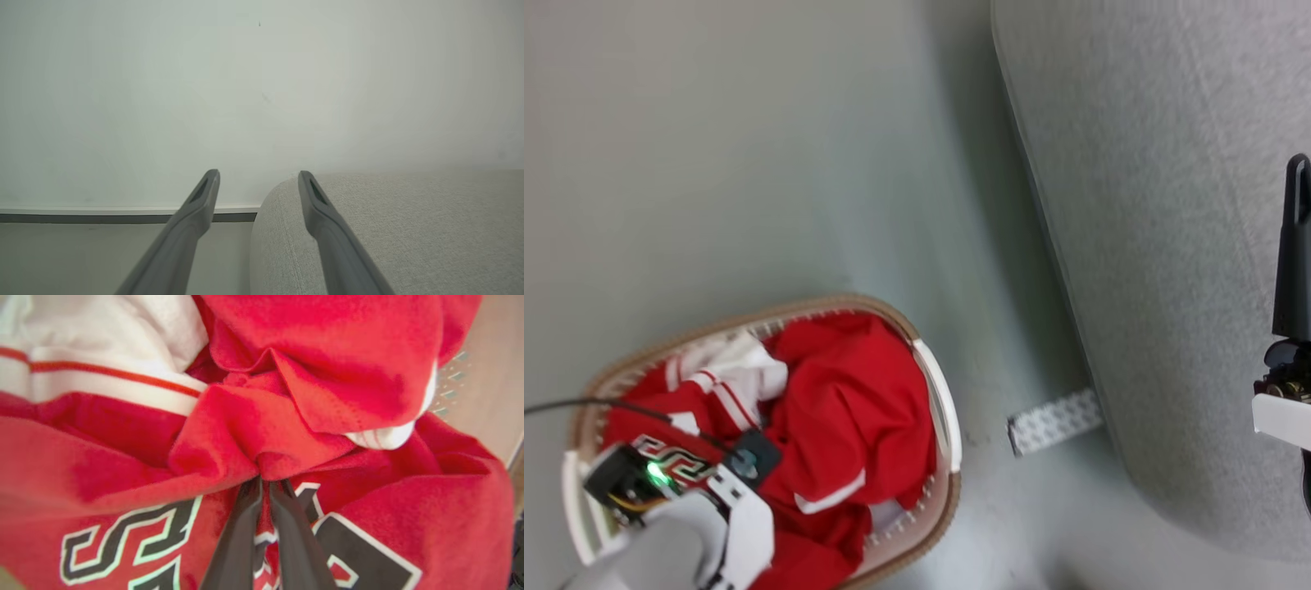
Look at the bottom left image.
the spot at pixel (478, 333) depth from viewpoint: 0.106 m
the spot at pixel (447, 376) depth from viewpoint: 0.126 m
the spot at pixel (478, 333)–the spot at pixel (447, 376) distance: 0.028 m
